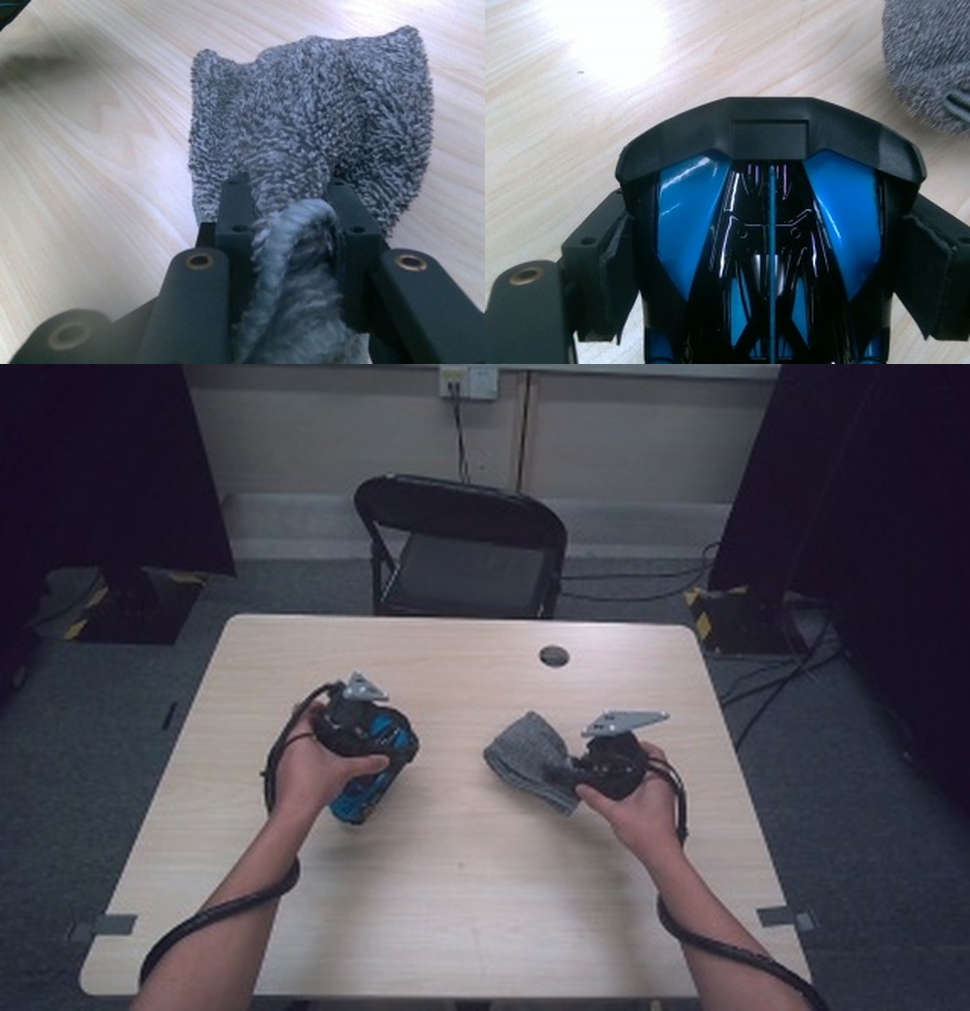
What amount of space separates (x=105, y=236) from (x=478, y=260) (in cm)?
17.4

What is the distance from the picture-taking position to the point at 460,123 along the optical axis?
19.3 cm

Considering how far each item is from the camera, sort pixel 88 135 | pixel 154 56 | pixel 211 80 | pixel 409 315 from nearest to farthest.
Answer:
1. pixel 409 315
2. pixel 211 80
3. pixel 88 135
4. pixel 154 56

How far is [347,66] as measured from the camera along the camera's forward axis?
11.1cm

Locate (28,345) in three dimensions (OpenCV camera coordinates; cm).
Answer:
(-3.2, 2.4, 5.5)

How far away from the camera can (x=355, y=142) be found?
0.109m

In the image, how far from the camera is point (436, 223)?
0.166 meters

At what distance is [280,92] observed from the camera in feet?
0.361

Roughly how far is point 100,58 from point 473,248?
0.261 m

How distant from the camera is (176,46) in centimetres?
26.2

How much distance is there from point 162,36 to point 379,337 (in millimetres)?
258

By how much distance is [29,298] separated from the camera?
174mm

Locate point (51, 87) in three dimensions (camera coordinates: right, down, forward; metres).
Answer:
(-0.133, -0.067, 0.258)

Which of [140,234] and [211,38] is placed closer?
[140,234]

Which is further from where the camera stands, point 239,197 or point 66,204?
point 66,204

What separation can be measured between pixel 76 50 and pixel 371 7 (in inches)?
8.61

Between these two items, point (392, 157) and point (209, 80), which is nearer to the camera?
point (392, 157)

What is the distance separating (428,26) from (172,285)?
252 millimetres

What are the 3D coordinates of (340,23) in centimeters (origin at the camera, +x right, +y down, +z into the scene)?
(6.9, -11.1, 25.2)

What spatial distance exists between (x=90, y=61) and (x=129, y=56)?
0.030 metres

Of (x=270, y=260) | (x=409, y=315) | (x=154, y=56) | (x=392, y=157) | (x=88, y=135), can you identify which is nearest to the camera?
(x=409, y=315)

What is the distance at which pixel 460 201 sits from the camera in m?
0.170

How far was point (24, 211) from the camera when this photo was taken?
7.95 inches
